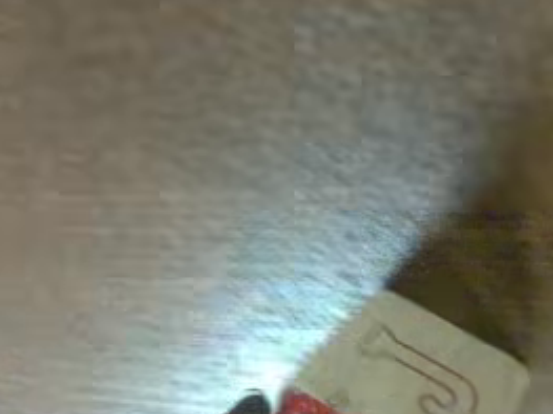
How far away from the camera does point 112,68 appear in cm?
13.8

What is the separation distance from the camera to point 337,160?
116 millimetres

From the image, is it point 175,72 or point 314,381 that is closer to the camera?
point 314,381

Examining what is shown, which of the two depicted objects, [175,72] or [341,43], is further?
[175,72]

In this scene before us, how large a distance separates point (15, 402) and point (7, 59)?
95 mm

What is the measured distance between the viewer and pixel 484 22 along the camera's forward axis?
3.68 inches

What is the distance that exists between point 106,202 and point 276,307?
4.4cm

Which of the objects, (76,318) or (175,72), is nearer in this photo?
(175,72)

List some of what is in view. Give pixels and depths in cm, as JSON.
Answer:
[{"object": "red-lettered wooden cube", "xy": [434, 375], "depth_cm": 10.2}]

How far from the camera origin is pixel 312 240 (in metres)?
0.125

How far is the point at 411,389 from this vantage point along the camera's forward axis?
9.8 cm

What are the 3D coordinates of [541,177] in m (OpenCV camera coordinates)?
(0.039, -0.004, 0.096)

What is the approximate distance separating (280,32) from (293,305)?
0.051 meters

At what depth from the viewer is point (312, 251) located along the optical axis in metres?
0.126

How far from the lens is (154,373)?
0.164m

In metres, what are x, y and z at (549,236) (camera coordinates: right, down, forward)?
(0.042, 0.005, 0.099)

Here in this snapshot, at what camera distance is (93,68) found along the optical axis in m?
0.141
